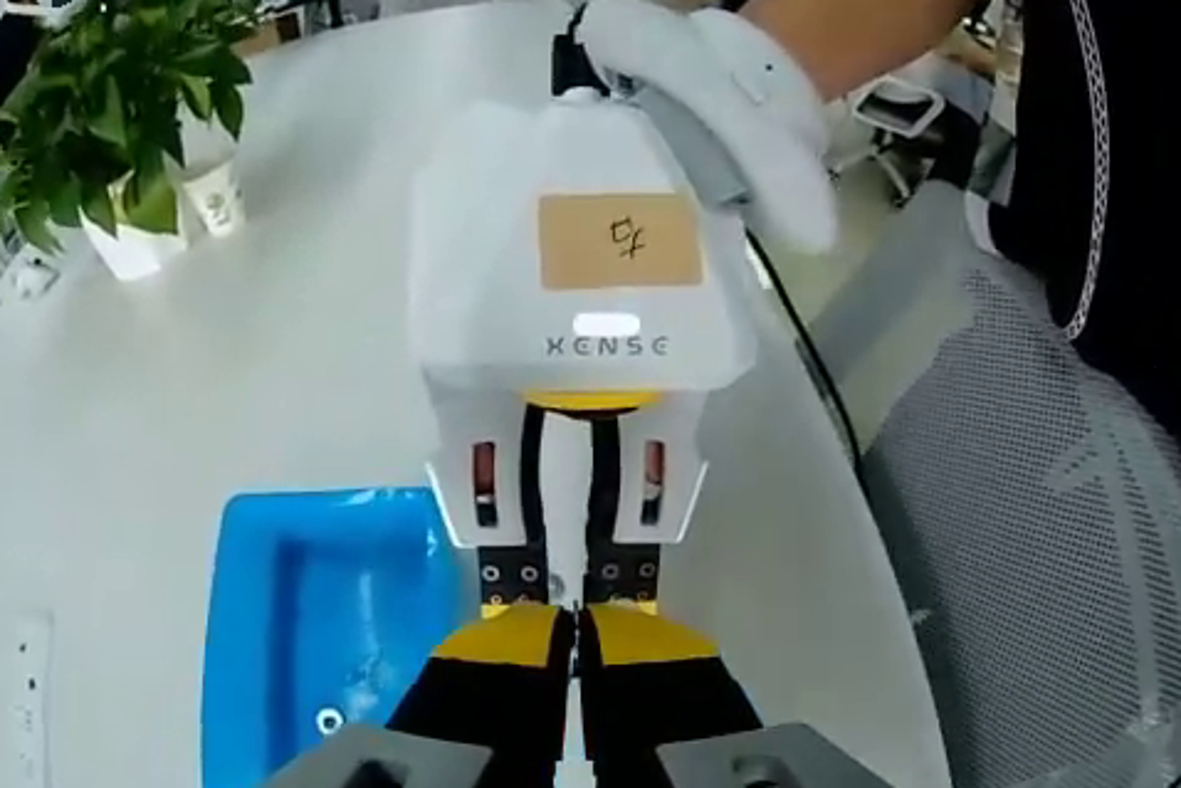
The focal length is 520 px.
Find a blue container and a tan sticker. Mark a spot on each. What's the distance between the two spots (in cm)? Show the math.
Blue container: pixel (339, 584), depth: about 24.7 cm
Tan sticker: pixel (601, 243), depth: about 7.8 cm
Difference across the image: about 18.8 cm
Depth difference = 24.7 - 7.8 = 16.9 cm
Total distance = sqrt(difference across the image^2 + depth difference^2) = sqrt(18.8^2 + 16.9^2) = 25.3 cm
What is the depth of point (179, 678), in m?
0.20
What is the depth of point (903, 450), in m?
0.29
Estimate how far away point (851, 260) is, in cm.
159.7
